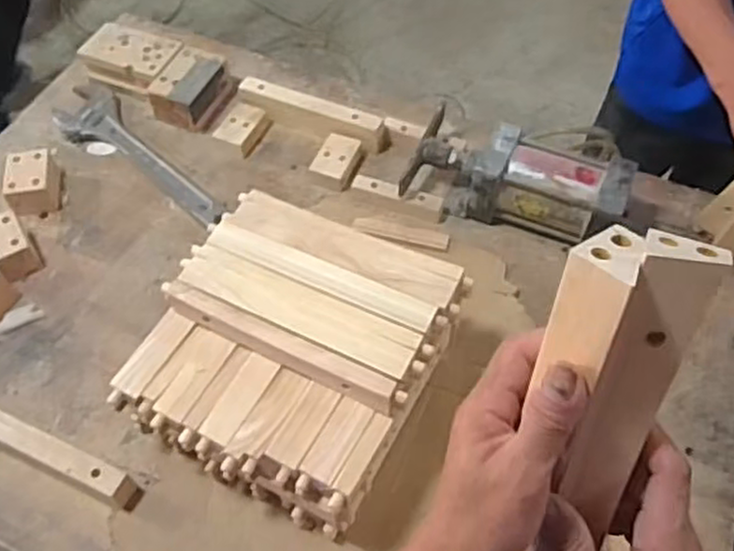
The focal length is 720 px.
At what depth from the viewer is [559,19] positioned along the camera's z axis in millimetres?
2362

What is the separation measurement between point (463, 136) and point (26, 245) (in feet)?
2.003

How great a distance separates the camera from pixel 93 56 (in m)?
1.096

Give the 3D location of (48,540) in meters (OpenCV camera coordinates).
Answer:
(-0.327, 0.272, 0.738)

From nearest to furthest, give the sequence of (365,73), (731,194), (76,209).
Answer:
(731,194)
(76,209)
(365,73)

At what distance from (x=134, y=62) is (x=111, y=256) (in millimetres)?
310

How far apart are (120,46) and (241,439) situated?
689 millimetres

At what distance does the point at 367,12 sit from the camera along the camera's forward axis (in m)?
2.511

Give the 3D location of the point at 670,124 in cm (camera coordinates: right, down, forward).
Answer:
(44.1, -21.9, 104.3)

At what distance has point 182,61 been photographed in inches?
41.85

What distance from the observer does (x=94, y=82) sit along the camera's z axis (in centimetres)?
110.9

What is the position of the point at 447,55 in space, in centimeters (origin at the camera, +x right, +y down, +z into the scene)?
(27.0, -73.3, 240.0)

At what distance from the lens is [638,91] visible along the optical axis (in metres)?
1.066

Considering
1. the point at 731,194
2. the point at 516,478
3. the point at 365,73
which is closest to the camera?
the point at 516,478

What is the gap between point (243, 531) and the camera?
2.422 feet

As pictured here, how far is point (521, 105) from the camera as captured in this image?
2.293 metres

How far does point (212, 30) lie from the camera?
2359mm

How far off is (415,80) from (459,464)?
6.856ft

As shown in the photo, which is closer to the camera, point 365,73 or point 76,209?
point 76,209

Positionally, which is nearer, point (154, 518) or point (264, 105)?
point (154, 518)

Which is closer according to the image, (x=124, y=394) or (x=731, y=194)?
(x=124, y=394)

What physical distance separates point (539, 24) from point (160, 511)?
82.97 inches

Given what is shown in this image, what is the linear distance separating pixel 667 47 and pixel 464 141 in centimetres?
32.1
